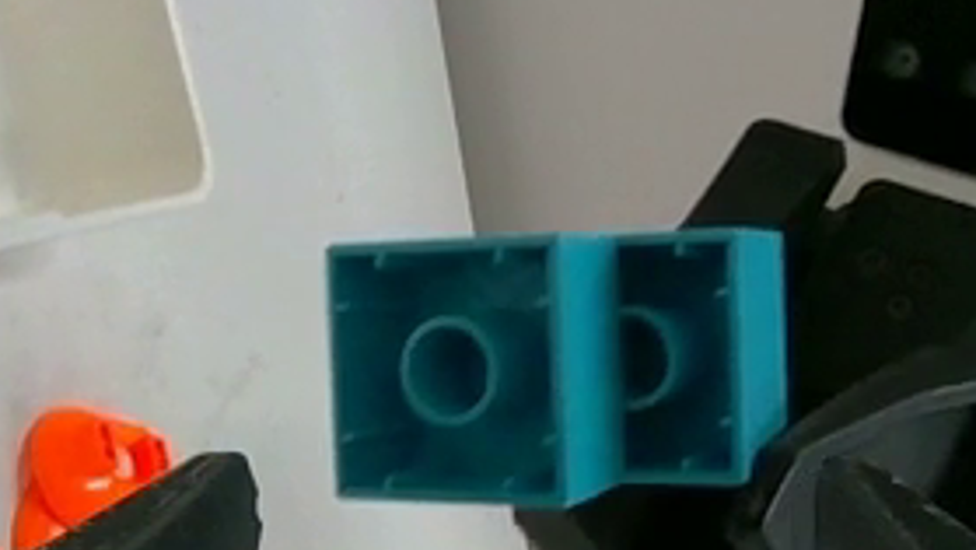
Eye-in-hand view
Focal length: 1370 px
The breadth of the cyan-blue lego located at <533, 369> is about 3.1 cm.
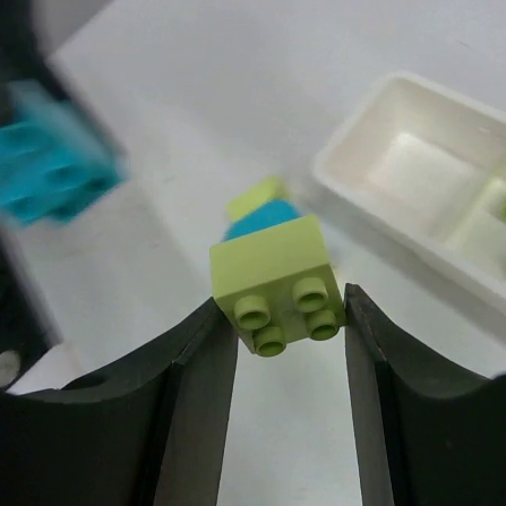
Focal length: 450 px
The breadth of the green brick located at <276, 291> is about 3.1 cm.
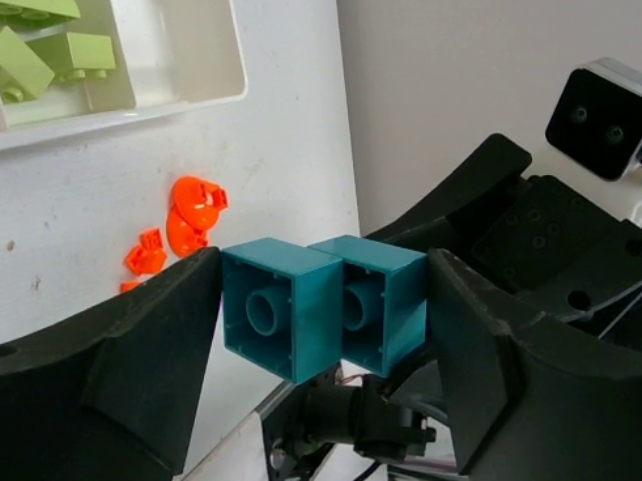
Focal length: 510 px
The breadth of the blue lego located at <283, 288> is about 3.3 cm.
